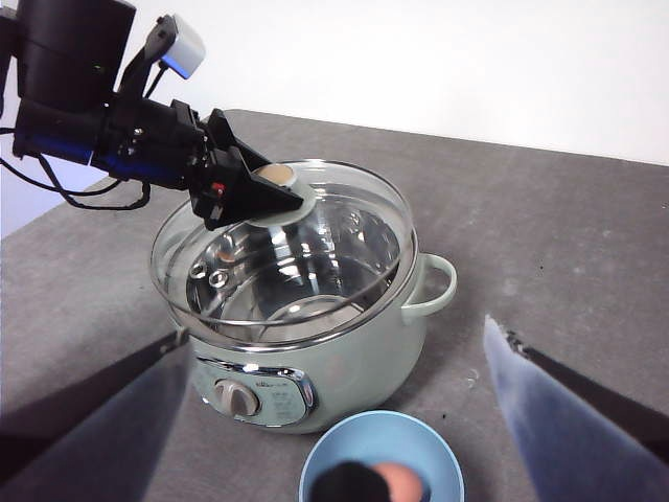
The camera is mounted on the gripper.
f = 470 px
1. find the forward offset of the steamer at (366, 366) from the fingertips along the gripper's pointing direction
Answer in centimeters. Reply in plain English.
The fingertips would come level with the steamer at (366, 366) after a forward move of 21.1 centimetres.
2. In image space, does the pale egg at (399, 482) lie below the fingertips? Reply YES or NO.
YES.
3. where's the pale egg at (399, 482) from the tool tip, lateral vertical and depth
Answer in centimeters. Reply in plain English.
From the current fingertip position, the pale egg at (399, 482) is reached by moving 4.7 centimetres right, 24.2 centimetres down and 17.3 centimetres forward.
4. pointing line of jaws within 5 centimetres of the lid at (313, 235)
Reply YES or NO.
NO
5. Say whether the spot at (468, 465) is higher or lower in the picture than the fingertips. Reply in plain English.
In the picture, the spot at (468, 465) appears lower than the fingertips.
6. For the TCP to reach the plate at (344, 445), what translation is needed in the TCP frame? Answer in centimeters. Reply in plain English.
In the end effector's own frame, reaching the plate at (344, 445) takes a move of 0.2 centimetres right, 21.9 centimetres down and 19.0 centimetres forward.
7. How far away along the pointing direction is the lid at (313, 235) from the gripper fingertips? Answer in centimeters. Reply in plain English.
The lid at (313, 235) lies ahead of the gripper tips, along the gripper axis, by 37.5 centimetres.
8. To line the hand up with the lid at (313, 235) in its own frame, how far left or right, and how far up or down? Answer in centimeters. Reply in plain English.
Aligning the claw with the lid at (313, 235) in the end effector's frame takes 3.2 centimetres left and 10.1 centimetres down.
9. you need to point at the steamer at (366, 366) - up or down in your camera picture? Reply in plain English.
In my own camera frame, to point at the steamer at (366, 366) I have to go down.
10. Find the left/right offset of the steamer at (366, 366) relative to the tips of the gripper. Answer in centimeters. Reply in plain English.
To be in line with the steamer at (366, 366), the fingertips should slide 2.0 centimetres right.
